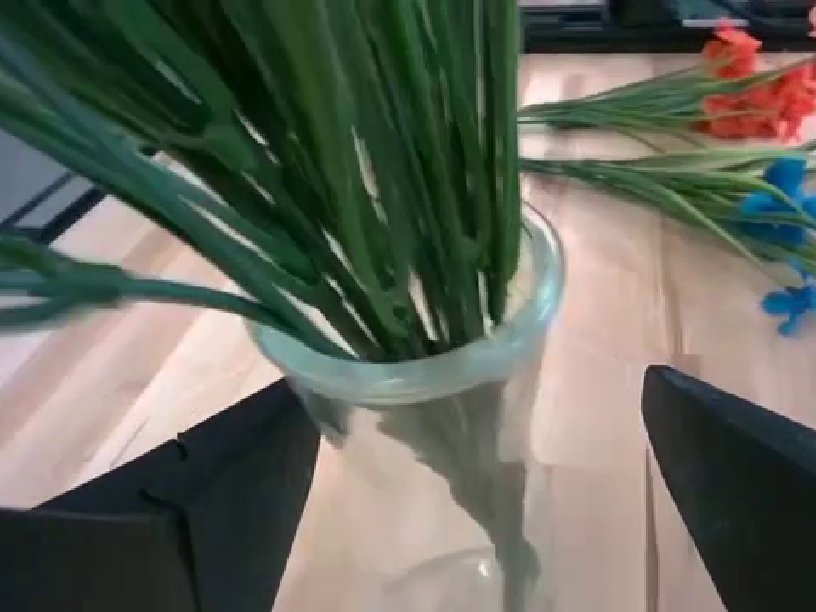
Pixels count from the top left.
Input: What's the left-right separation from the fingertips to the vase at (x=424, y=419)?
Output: left by 0.014 meters
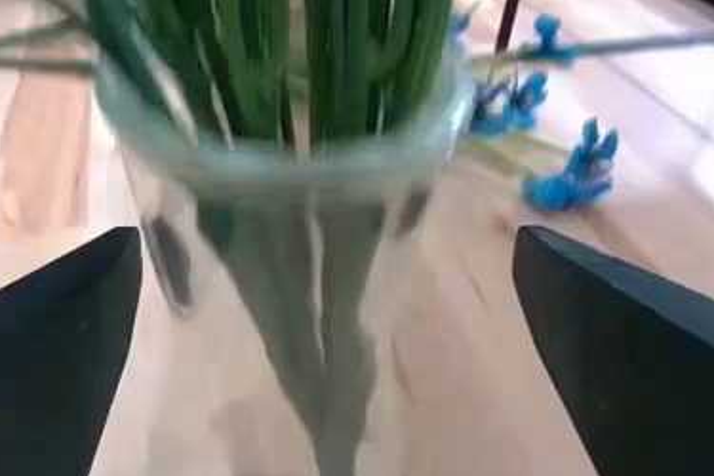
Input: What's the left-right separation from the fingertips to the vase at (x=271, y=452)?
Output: left by 0.015 meters
